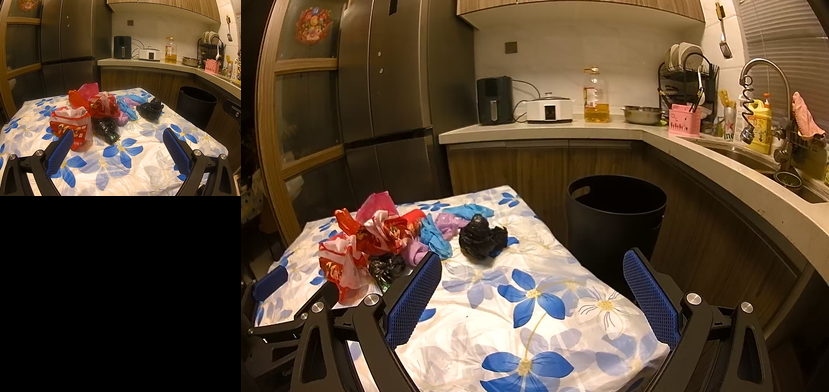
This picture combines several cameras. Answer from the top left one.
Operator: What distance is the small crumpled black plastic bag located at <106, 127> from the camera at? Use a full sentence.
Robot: The camera's distance to the small crumpled black plastic bag located at <106, 127> comes out to 27.4 centimeters.
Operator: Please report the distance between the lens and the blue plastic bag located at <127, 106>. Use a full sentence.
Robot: The z-distance from the camera to the blue plastic bag located at <127, 106> is 38.0 centimeters.
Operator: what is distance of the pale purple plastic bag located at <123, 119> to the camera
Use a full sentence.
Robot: The estimated depth of the pale purple plastic bag located at <123, 119> from the camera is 33.6 centimeters.
